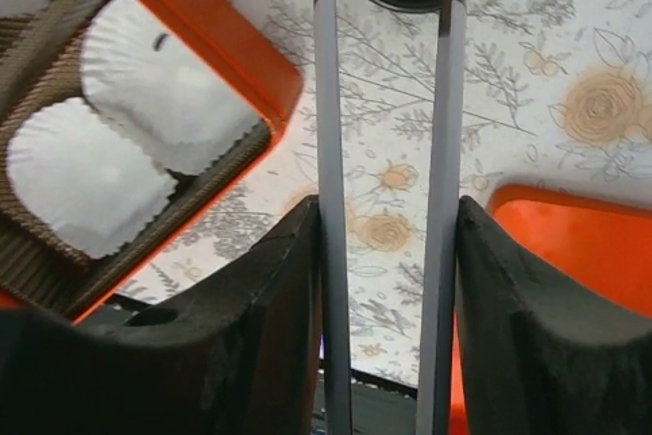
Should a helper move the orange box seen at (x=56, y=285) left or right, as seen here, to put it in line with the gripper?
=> right
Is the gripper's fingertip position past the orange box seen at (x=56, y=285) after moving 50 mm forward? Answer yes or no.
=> no
